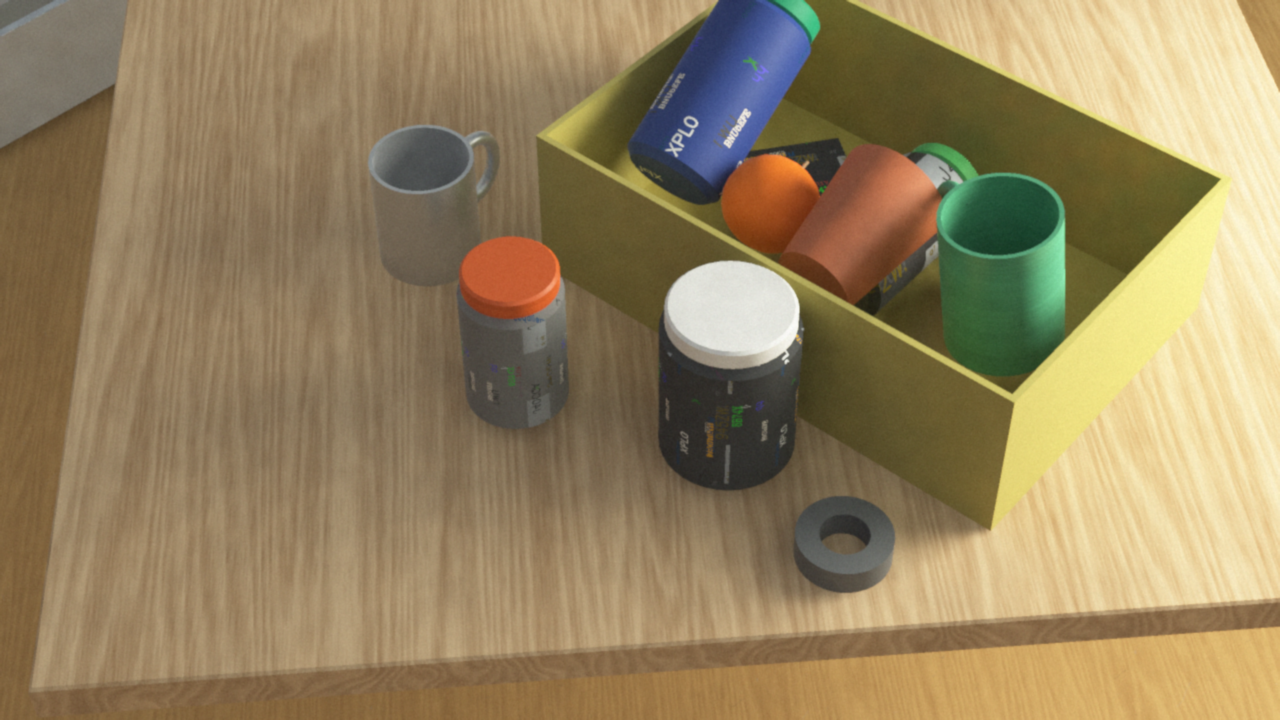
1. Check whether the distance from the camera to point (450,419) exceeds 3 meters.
No.
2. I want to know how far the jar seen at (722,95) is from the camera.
1.40 meters.
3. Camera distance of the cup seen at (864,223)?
1.32 meters.
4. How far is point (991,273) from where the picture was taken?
1.27 meters.
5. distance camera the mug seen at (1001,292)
1.28 meters.
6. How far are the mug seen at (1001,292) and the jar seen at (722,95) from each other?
0.25 meters.
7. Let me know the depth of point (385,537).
1.31 meters.
